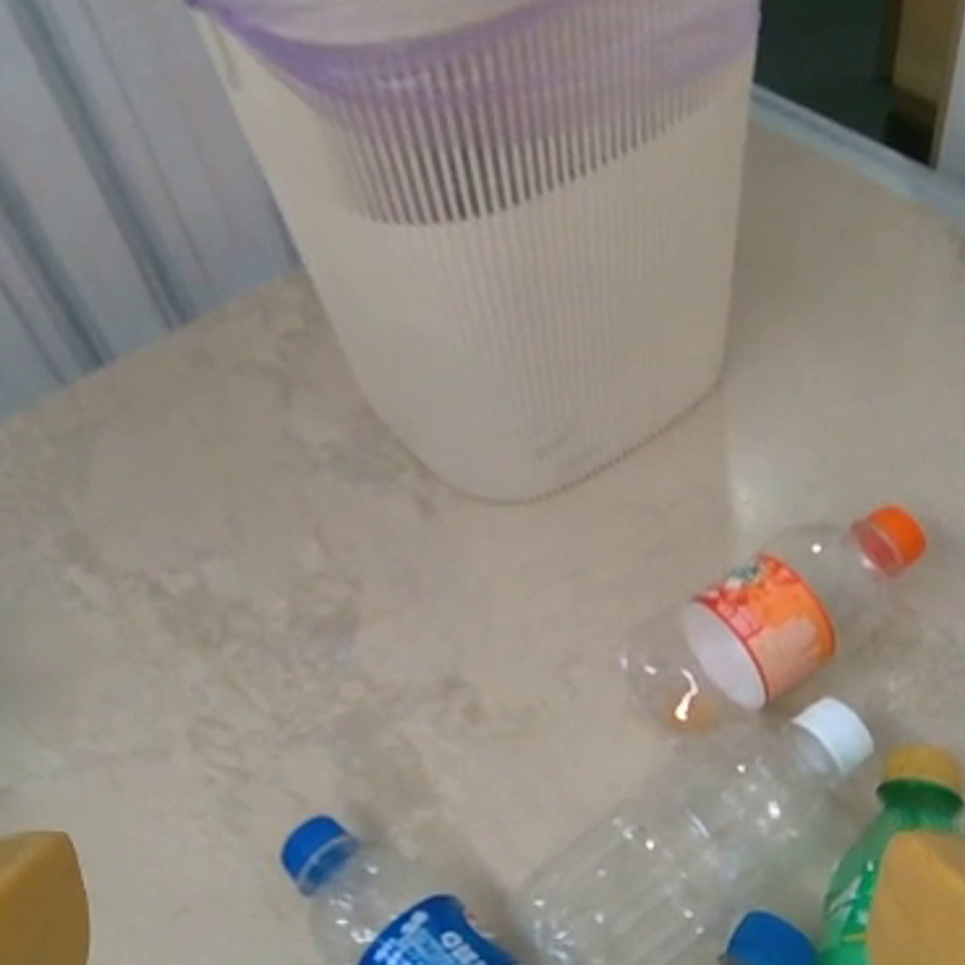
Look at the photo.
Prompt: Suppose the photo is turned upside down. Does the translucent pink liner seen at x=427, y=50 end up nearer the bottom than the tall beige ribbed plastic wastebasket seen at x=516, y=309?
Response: yes

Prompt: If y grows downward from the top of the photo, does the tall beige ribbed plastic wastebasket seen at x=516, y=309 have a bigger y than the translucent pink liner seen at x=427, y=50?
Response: yes

